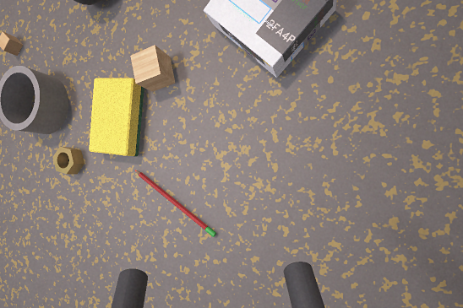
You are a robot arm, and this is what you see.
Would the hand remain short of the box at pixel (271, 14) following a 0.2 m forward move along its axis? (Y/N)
Y
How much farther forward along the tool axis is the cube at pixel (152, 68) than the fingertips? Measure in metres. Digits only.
0.277
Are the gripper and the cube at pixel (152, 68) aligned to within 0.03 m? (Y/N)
N
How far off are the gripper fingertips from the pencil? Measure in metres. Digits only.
0.241
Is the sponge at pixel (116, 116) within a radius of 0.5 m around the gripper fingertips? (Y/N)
Y
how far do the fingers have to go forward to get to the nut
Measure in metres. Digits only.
0.280
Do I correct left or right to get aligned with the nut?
left
